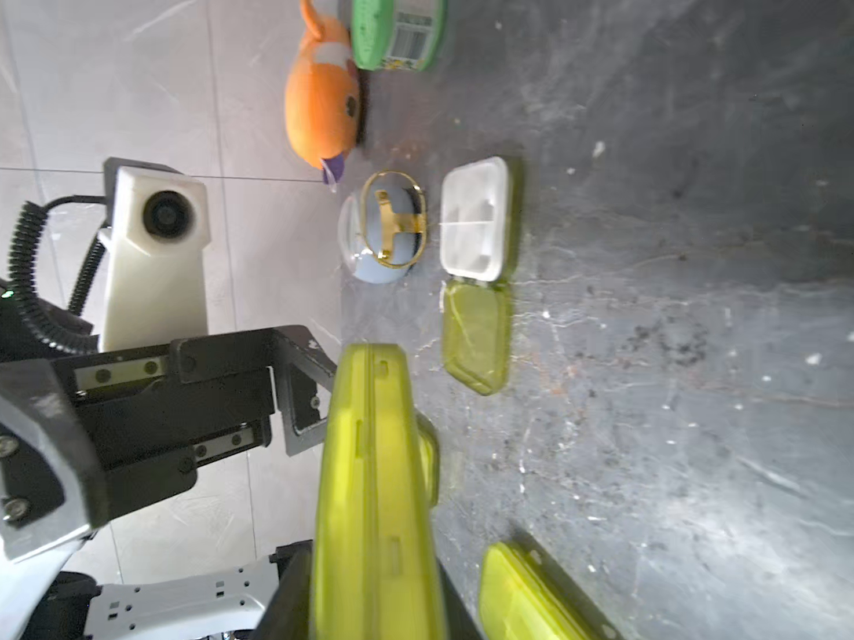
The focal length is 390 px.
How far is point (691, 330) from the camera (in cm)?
15.0
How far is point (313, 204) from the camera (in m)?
0.682
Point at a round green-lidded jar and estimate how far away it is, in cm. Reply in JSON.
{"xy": [397, 27], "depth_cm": 28.2}
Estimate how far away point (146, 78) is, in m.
0.566
